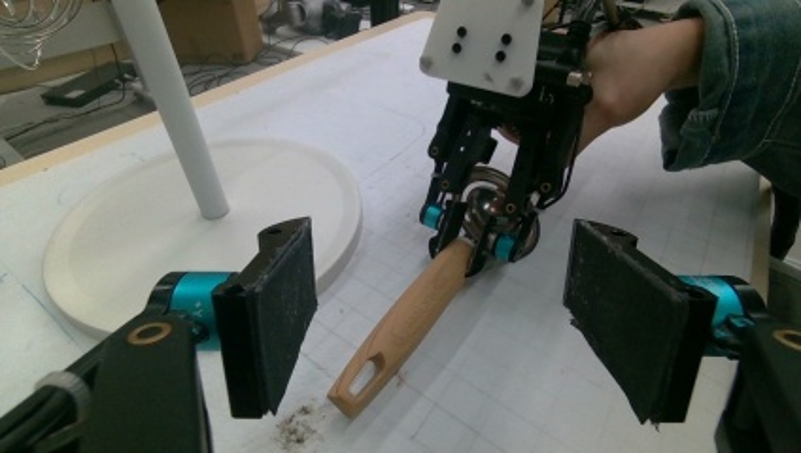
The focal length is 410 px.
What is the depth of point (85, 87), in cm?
185.7
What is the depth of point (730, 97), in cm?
24.8
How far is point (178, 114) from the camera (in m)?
0.23
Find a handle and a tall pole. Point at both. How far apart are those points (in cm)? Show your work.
Handle: pixel (407, 319), depth ≈ 20.8 cm
Tall pole: pixel (174, 121), depth ≈ 23.7 cm
Offset in the image plane ≈ 17.3 cm
Depth offset = 23.7 - 20.8 = 2.9 cm
Distance = √(offset in the image plane² + depth offset²) = √(17.3² + 2.9²) = 17.5 cm
